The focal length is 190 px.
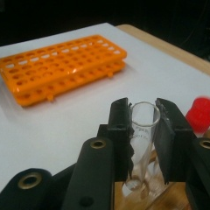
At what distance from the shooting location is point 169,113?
8.7 cm

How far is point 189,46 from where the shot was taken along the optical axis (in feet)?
5.09

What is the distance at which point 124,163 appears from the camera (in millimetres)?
82

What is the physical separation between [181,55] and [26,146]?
47.1 centimetres

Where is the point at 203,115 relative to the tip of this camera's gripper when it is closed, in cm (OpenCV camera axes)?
(6.3, 0.2, 4.2)

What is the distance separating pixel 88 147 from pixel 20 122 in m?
0.29

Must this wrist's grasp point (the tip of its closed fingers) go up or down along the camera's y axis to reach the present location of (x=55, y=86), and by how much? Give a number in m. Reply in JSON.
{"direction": "up", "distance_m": 0.040}

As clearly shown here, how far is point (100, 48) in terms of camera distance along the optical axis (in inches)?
16.84

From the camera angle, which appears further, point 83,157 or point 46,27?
point 46,27

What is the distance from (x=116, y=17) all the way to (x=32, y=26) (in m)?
0.69

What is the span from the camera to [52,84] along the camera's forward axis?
0.37 metres

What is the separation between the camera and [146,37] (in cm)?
63.2

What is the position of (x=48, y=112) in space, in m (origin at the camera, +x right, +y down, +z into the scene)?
(-0.099, 0.013, 0.348)

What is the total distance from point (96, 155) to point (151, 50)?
50.8 cm

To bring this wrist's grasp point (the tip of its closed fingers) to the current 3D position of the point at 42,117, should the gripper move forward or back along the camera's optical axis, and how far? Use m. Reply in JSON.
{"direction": "forward", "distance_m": 0.227}

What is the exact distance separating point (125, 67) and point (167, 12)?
1269mm

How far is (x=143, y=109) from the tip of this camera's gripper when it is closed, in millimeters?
11

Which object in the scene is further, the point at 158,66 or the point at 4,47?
the point at 4,47

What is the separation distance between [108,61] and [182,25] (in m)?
1.33

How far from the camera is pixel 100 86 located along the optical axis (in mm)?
401

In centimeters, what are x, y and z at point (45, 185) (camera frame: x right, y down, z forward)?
(-1.7, 2.4, 5.7)

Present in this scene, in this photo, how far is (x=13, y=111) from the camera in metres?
0.35

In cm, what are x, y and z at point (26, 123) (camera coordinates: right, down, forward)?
(-12.9, 3.1, 32.9)

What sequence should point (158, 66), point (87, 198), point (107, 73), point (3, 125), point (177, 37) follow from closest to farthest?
point (87, 198)
point (3, 125)
point (107, 73)
point (158, 66)
point (177, 37)

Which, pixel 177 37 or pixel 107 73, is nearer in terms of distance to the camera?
pixel 107 73

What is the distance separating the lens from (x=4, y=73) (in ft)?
1.16

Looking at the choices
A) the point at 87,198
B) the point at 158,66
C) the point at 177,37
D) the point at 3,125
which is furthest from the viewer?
the point at 177,37
